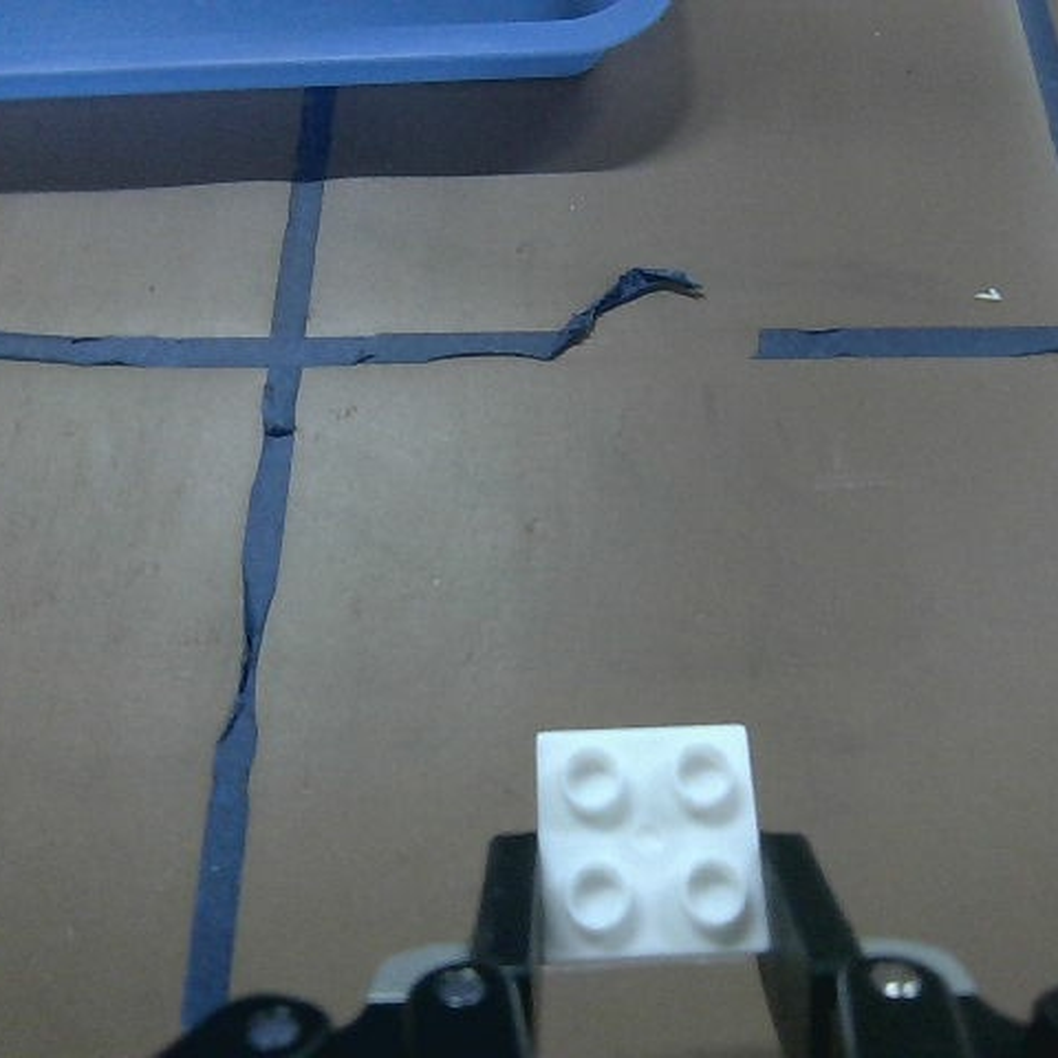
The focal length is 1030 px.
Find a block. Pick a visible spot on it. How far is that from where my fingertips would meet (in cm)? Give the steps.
Where the fingertips would meet: at (648, 898), depth ≈ 16.0 cm
Block: at (649, 832), depth ≈ 14.5 cm
Forward = object depth - fingertip depth = 14.5 - 16.0 = -1.5 cm
Right of the fingertips ≈ -0.1 cm
Down from the fingertips ≈ -1.5 cm
Straight-line distance = sqrt(forward^2 + right^2 + down^2) = sqrt((-1.5)^2 + (-0.1)^2 + (-1.5)^2) = 2.1 cm
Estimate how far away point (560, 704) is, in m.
0.25
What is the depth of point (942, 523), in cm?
26.9
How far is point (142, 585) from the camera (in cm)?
26.5
